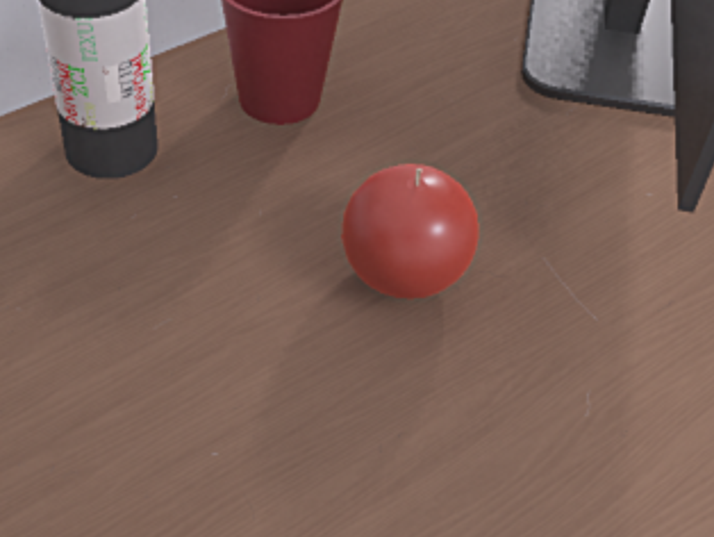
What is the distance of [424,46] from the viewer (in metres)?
0.764

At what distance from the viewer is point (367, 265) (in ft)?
1.817

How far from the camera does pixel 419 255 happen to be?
0.542 m

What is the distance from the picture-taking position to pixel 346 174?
2.165ft

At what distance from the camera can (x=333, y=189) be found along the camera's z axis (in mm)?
648

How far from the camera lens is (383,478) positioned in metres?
0.503

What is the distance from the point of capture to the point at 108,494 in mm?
484

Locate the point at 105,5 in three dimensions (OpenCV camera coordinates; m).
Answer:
(-0.137, -0.143, 0.557)

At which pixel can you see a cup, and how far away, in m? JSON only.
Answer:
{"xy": [280, 46], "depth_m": 0.636}

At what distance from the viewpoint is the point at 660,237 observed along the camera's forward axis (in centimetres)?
63.8

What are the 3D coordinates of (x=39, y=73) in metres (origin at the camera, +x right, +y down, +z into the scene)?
(-0.303, -0.185, 0.970)
